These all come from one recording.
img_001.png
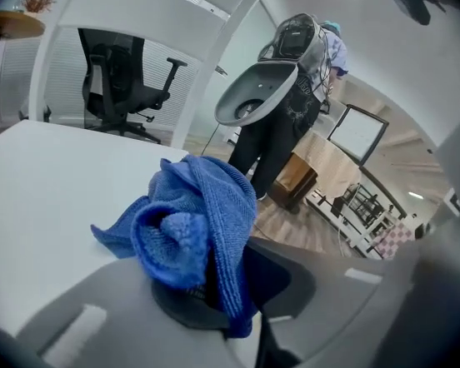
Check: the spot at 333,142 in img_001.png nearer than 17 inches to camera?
No
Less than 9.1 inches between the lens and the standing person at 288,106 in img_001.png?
No
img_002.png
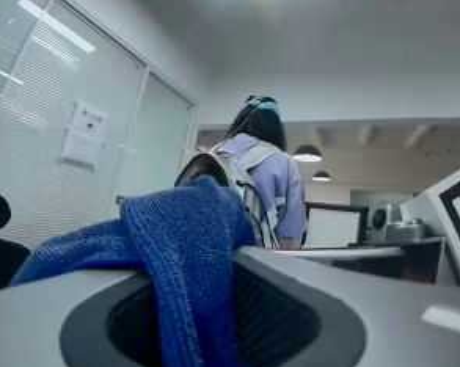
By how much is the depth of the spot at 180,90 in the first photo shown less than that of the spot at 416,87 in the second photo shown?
29.4 inches
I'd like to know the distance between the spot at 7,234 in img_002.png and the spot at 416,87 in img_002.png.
~144.6 inches
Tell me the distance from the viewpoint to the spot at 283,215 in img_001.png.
~46.0 inches
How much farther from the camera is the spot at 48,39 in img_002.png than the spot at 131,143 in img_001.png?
39.3 inches
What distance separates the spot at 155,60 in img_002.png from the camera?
~86.5 inches
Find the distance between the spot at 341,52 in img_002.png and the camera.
~91.7 inches
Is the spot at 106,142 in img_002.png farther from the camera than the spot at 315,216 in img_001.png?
Yes
